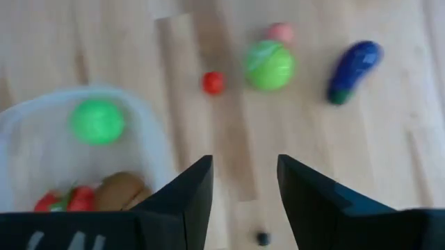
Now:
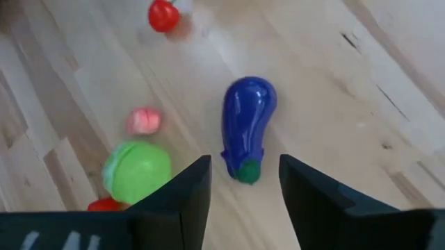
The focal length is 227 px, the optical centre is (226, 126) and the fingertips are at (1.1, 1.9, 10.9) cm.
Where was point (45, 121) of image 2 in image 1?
out of view
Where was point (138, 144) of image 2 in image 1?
[283, 47]
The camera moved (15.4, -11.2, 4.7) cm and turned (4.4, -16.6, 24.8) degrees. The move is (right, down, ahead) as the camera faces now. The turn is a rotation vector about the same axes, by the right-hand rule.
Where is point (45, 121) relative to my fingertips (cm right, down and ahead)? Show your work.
Same point in image 1: out of view, so can't triangulate
Depth by eye ≈ 24.4 cm
Right of the camera ≈ -19.7 cm
Down from the camera ≈ -0.5 cm
From the fingertips = (right, down, depth) - fingertips = (-19.7, -0.5, 24.4) - (1.1, 1.9, 10.9) = (-20.8, -2.4, 13.5) cm
Is that point where the fingertips would close? no
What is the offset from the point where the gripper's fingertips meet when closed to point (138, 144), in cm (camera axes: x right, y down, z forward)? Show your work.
Same point in image 1: (283, 47)
Lens distortion: small
Corrected for the turn = (283, 47) rotated by (-4.4, 16.6, -24.8) degrees = (316, 27)
Parallax in x = 316 - 138 = 178 px
Pixels from centre = 316 - 226 = 90 px
Depth = (focal length · move right - pixels from centre · move ahead) / parallax = (227 · 15.4 - 90 · 4.7) / 178 = (3495.8 - 423) / 178 = 3072.8 / 178 = 17.3 cm
Right of the camera = (x - centre x) · depth / focal length = (138 - 226) · 17.3 / 227 = -6.7 cm
Down from the camera = (y - centre y) · depth / focal length = (144 - 126) · 17.3 / 227 = 1.4 cm
From the fingertips = (right, down, depth) - fingertips = (-6.7, 1.4, 17.3) - (1.1, 1.9, 10.9) = (-7.8, -0.5, 6.4) cm
Is that point where the fingertips would close? no
